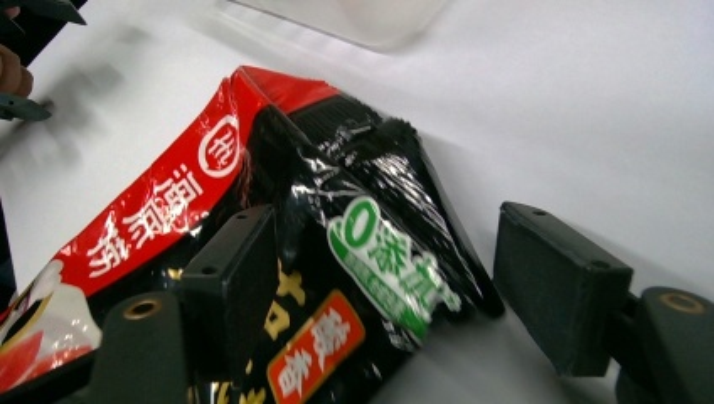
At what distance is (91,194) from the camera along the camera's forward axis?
24.6cm

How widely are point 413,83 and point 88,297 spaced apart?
159 mm

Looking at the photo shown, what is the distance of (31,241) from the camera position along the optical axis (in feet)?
0.84

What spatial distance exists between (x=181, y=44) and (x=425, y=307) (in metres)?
0.28

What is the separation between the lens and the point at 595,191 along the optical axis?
0.11 m

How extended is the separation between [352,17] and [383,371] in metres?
0.16

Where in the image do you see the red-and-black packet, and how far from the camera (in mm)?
[337, 278], 105 mm

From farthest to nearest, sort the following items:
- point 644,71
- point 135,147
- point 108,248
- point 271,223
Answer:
point 135,147, point 108,248, point 644,71, point 271,223

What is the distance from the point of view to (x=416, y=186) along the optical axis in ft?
0.31

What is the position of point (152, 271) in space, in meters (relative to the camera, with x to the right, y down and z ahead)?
(-0.074, 0.026, 0.133)

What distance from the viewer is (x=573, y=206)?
0.11m

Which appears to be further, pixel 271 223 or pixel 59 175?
pixel 59 175

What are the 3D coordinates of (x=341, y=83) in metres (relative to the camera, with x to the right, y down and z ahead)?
(-0.007, -0.057, 0.175)

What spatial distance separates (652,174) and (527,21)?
0.08 m

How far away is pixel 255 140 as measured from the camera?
0.386ft

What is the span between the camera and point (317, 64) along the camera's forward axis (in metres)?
0.19

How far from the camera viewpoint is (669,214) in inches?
3.77

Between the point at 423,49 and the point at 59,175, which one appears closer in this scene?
the point at 423,49
